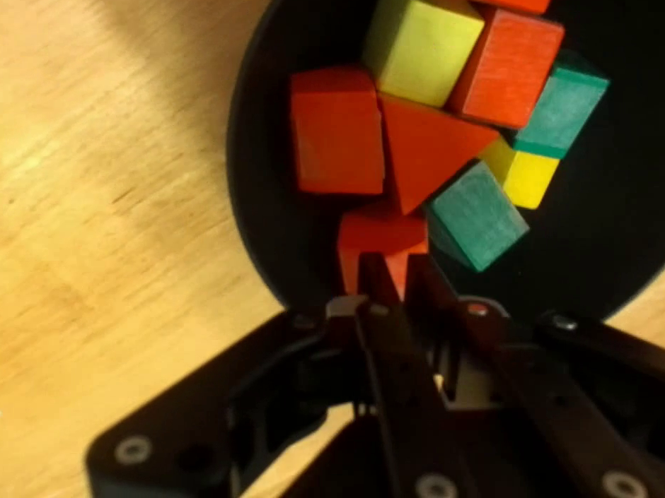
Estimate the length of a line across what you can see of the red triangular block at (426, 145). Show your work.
Physical span ≈ 3.7 cm
Edge pixels: (386, 97), (452, 176)
Span in pixels = √((452 - 386)² + (176 - 97)²) = 103 px
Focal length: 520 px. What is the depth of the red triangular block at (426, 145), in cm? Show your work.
Distance = focal length · physical span / span in pixels = 520 · 3.7 / 103 = 18.7 cm
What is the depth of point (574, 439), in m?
0.077
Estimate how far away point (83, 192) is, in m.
0.231
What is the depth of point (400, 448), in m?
0.074
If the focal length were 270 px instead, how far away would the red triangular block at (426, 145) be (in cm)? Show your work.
Distance = focal length · physical span / span in pixels = 270 · 3.7 / 103 = 9.7 cm
